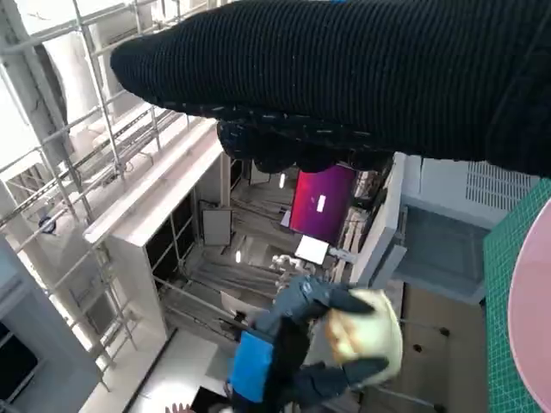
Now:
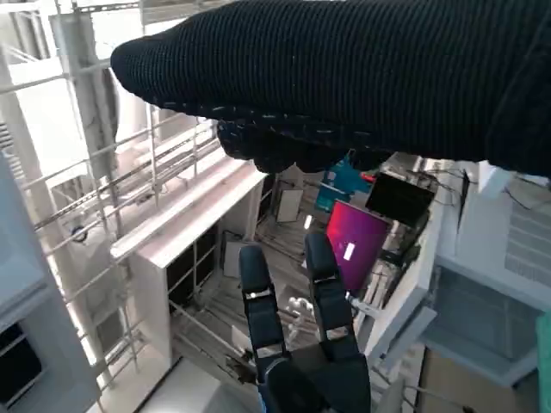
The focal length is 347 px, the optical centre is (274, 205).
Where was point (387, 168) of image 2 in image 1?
hidden
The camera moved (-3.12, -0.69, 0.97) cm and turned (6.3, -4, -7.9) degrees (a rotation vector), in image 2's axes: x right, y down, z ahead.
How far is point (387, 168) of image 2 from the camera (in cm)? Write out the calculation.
In image 1: hidden, so can't triangulate
Depth ≈ 222.8 cm
